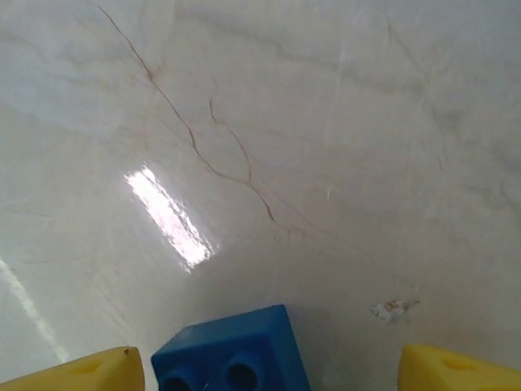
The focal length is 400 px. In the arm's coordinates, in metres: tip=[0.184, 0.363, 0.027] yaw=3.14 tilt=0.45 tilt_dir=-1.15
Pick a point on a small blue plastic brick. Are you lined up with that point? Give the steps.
Small blue plastic brick: pixel (235, 390)
Spot straight below the gripper: (269, 367)
Offset right in the image ≈ -0.007 m
Offset up in the image ≈ -0.003 m
Image right, in the arm's axes = (cos(yaw), sin(yaw)) = (cos(3.14), sin(3.14)) = (-1.000, 0.002)
Image up, in the arm's axes = (-sin(yaw), cos(yaw)) = (-0.002, -1.000)
Move = offset right × image right + offset up × image up = -0.007 × (-1.000, 0.002) + (-0.003) × (-0.002, -1.000) = (0.007, 0.003) m
Goal = tip + move = (0.184, 0.363) + (0.007, 0.003) = (0.191, 0.366) m
Distance to move = √(0.007² + 0.003²) = 0.008 m
Lined up (within 0.02 m)? 0.008 < 0.02, so yes
